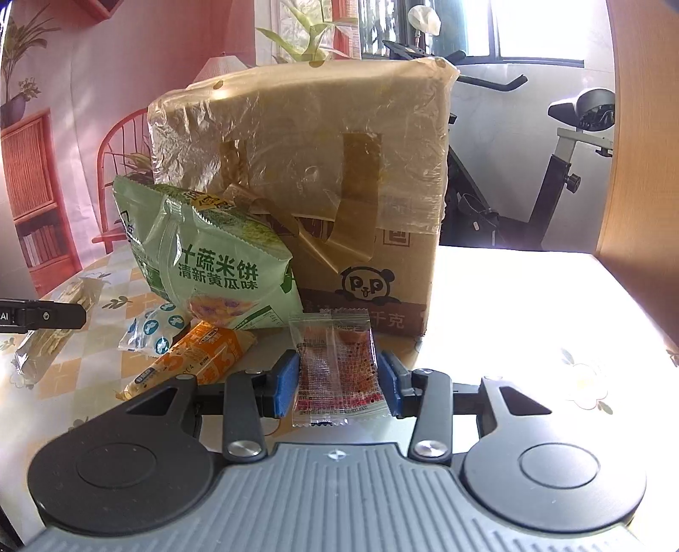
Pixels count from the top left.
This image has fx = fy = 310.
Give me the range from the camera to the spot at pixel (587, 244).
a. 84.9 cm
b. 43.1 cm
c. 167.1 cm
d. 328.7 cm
a
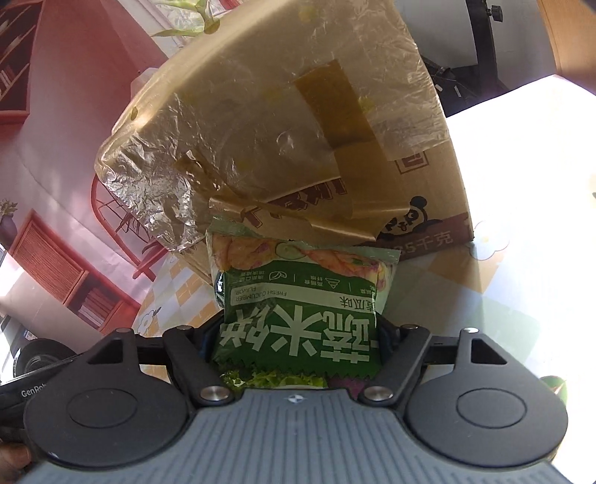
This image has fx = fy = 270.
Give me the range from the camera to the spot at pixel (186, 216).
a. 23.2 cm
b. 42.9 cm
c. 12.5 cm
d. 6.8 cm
a
